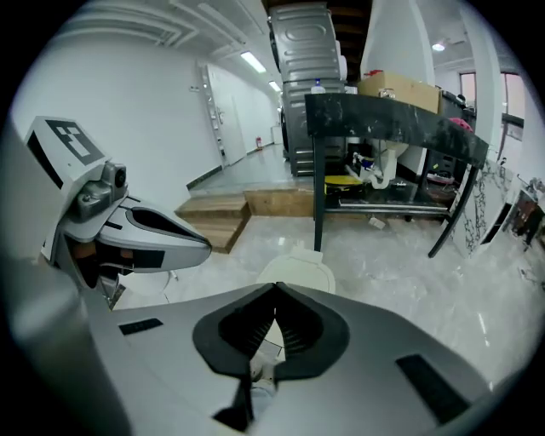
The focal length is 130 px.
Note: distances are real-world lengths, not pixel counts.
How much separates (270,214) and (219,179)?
3.522ft

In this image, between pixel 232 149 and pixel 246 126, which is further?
pixel 246 126

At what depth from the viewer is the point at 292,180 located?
1223 millimetres

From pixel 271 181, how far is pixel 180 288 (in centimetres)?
124.3

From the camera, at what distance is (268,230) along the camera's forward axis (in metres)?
1.182

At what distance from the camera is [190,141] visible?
5.230 ft

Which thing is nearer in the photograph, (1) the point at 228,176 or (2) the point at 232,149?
(1) the point at 228,176

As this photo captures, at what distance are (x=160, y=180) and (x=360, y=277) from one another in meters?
2.177

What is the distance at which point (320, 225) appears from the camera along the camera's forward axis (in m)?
0.641

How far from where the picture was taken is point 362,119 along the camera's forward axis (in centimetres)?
32.0

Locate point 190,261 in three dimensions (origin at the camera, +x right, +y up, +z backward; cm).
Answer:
(-8.6, -4.2, -11.6)

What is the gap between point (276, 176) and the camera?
1.427 meters

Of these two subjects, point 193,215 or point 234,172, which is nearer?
point 193,215

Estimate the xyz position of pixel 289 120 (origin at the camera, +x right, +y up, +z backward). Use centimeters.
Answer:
(12.8, 87.5, -96.5)

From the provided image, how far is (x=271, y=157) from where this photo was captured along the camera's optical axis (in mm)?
2465

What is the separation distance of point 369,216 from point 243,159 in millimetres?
2778

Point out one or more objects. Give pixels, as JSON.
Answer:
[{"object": "black table", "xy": [384, 119]}]

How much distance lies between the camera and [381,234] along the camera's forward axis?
903mm
